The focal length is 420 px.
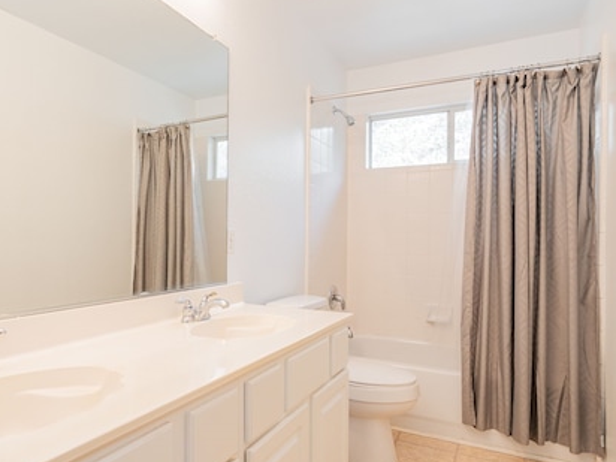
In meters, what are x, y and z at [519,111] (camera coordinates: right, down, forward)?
(1.12, -0.64, 2.41)

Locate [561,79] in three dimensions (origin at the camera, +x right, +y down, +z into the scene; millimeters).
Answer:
(1298, -782, 2354)

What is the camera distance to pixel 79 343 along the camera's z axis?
110 cm

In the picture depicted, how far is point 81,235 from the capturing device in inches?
46.9

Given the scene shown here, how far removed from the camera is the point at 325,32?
106 inches

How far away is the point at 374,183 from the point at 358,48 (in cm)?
94

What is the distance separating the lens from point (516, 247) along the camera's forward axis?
2340mm

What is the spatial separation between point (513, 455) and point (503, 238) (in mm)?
1166

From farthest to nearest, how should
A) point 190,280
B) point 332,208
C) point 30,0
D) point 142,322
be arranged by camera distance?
point 332,208 → point 190,280 → point 142,322 → point 30,0

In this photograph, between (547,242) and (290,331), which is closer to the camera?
(290,331)

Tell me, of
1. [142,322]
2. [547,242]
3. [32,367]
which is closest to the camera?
[32,367]

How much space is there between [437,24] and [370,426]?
2.36 meters

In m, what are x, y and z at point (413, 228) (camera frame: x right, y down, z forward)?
(0.73, -0.02, 3.07)

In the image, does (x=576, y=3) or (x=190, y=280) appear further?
(x=576, y=3)

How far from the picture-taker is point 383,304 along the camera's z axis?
3120 mm

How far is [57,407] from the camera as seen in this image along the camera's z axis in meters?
0.82

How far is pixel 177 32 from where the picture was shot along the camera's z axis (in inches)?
61.9

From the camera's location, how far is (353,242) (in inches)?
128

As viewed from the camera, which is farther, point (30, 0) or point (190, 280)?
point (190, 280)

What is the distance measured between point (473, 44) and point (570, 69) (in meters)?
0.80

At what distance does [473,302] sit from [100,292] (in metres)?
1.99

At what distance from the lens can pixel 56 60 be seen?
1.12 meters

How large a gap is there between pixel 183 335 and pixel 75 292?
351 mm
